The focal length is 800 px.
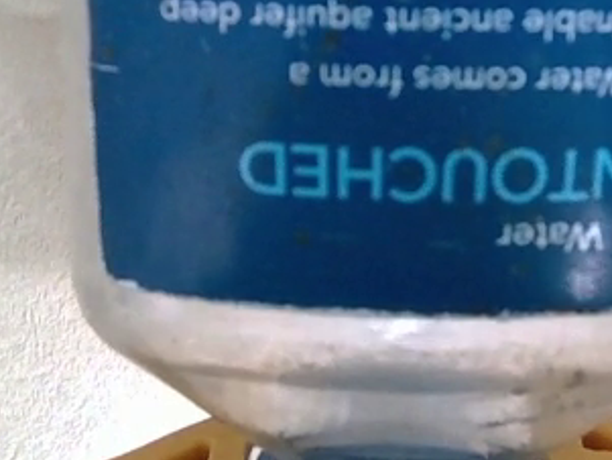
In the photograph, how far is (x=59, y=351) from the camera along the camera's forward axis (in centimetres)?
13.9

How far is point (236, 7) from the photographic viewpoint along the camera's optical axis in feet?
0.16

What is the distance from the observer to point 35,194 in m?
0.13

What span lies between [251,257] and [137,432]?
0.10 m

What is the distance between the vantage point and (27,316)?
13.7 centimetres

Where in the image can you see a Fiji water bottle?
(421,21)

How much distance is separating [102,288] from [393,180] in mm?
24

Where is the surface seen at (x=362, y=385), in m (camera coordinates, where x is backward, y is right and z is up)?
(-0.054, 0.004, -0.010)

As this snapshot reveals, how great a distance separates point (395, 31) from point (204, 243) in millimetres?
19

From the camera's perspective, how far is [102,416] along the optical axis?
0.465 feet

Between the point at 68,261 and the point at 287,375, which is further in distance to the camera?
the point at 68,261

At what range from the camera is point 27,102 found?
0.13m

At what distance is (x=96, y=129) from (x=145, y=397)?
9.3cm

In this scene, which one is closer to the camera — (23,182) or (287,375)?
(287,375)

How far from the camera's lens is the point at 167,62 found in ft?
0.17

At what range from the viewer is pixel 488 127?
4.7cm

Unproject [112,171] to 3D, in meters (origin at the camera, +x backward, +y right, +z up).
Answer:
(-0.056, -0.013, 0.004)
